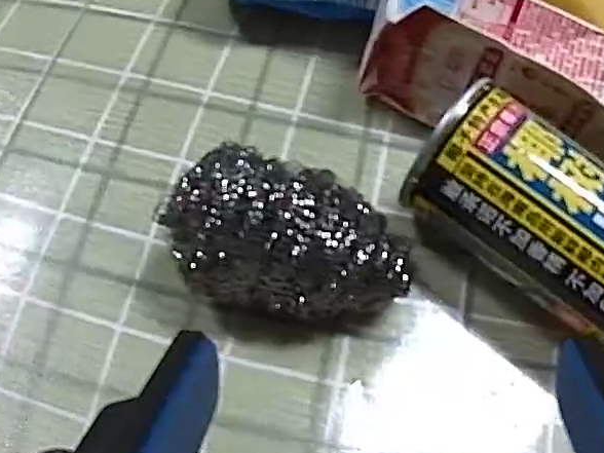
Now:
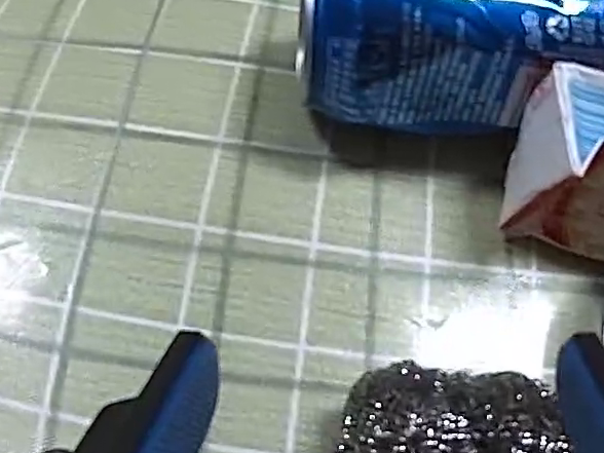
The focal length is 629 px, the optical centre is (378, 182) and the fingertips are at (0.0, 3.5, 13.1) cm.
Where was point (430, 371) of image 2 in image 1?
[255, 157]
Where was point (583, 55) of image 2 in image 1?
out of view
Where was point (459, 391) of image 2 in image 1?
[277, 175]
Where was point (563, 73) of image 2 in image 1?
out of view
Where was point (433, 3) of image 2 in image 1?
out of view
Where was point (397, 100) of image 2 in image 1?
out of view
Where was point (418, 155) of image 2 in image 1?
[308, 39]
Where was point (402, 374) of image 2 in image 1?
[228, 152]
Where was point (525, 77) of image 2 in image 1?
out of view
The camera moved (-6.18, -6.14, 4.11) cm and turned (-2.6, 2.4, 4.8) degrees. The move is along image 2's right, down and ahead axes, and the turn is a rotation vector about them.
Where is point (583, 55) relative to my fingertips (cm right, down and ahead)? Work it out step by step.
In image 1: out of view, so can't triangulate
Estimated depth ≈ 18.8 cm
Right of the camera ≈ 6.5 cm
Down from the camera ≈ -4.0 cm
From the fingertips = (right, down, depth) - fingertips = (6.5, -4.0, 18.8) - (0.0, 3.5, 13.1) = (6.5, -7.5, 5.7) cm
Between the fingers? no
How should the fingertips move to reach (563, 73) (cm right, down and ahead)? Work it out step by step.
In image 1: out of view, so can't triangulate
Estimated depth ≈ 17.7 cm
Right of the camera ≈ 5.4 cm
Down from the camera ≈ -3.2 cm
From the fingertips = (right, down, depth) - fingertips = (5.4, -3.2, 17.7) - (0.0, 3.5, 13.1) = (5.4, -6.7, 4.6) cm
Between the fingers? no
